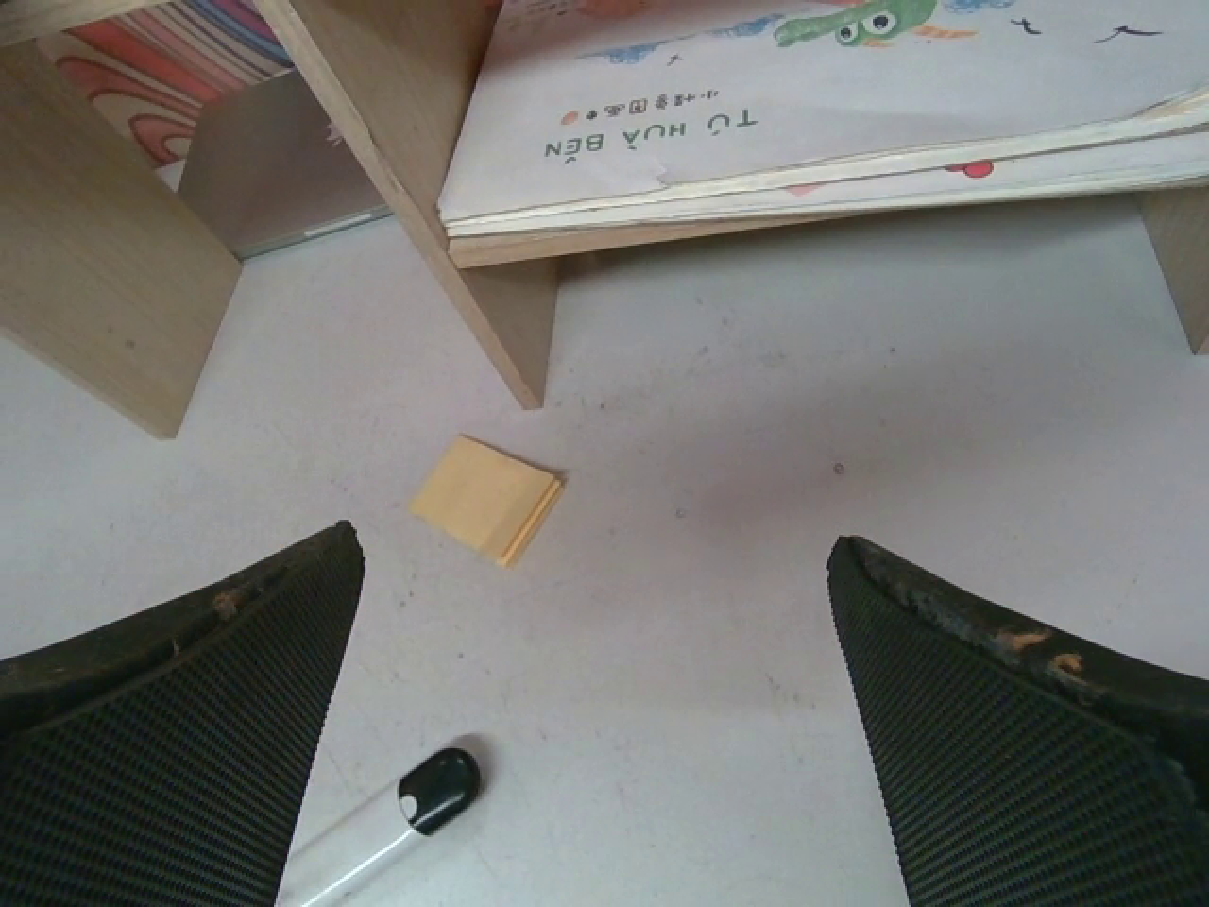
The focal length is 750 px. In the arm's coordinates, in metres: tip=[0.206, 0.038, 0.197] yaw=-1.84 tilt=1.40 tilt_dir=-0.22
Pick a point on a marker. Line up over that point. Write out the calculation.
Marker: at (397, 821)
Where the gripper would land: (719, 726)
Gap right in the picture ≈ -0.135 m
Gap up in the picture ≈ -0.036 m
Picture right, in the arm's axes = (cos(yaw), sin(yaw)) = (cos(-1.84), sin(-1.84)) = (-0.266, -0.964)
Picture up, in the arm's axes = (-sin(yaw), cos(yaw)) = (0.964, -0.266)
Move = gap right × picture right + gap up × picture up = -0.135 × (-0.266, -0.964) + (-0.036) × (0.964, -0.266) = (0.001, 0.140) m
Goal = tip + move = (0.206, 0.038) + (0.001, 0.140) = (0.207, 0.178) m
Distance to move = √(0.001² + 0.140²) = 0.140 m
Lined up before moving (within 0.02 m)? 0.140 ≥ 0.02, so no
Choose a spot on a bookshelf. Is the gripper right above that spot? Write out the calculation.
Bookshelf: at (388, 65)
Where the gripper would land: (719, 726)
Gap right in the picture ≈ -0.084 m
Gap up in the picture ≈ 0.202 m
Picture right, in the arm's axes = (cos(yaw), sin(yaw)) = (cos(-1.84), sin(-1.84)) = (-0.266, -0.964)
Picture up, in the arm's axes = (-sin(yaw), cos(yaw)) = (0.964, -0.266)
Move = gap right × picture right + gap up × picture up = -0.084 × (-0.266, -0.964) + 0.202 × (0.964, -0.266) = (0.217, 0.027) m
Goal = tip + move = (0.206, 0.038) + (0.217, 0.027) = (0.423, 0.065) m
Distance to move = √(0.217² + 0.027²) = 0.219 m
Lined up (within 0.02 m)? 0.219 ≥ 0.02, so no
